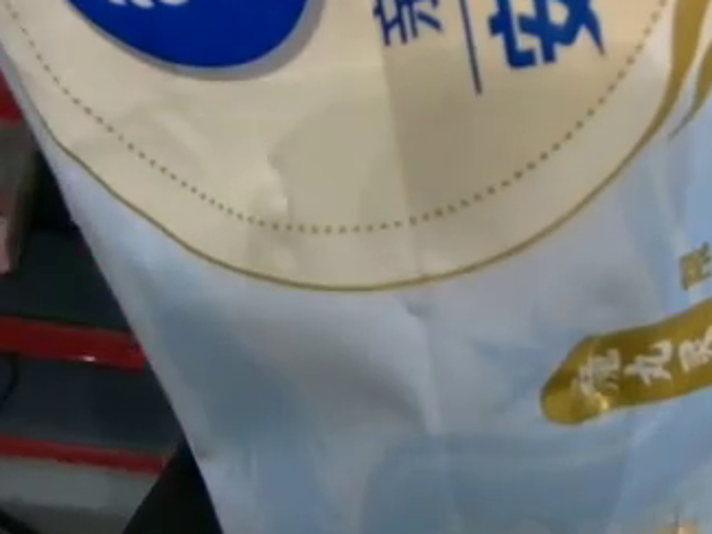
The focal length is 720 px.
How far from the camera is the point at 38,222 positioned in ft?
2.628

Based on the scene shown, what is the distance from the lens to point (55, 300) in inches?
30.55

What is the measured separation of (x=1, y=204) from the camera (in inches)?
30.23

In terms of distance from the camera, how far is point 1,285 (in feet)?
2.533

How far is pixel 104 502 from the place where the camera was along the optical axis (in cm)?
114.0

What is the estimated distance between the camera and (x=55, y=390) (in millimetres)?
1119

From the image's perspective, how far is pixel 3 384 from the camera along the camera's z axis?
3.670 feet
